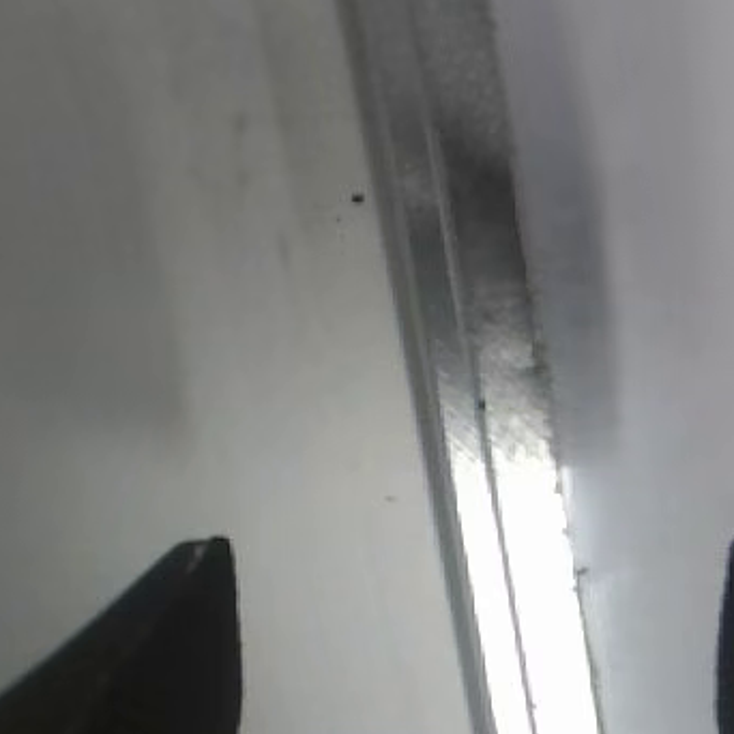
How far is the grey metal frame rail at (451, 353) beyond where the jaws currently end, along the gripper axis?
~53 millimeters
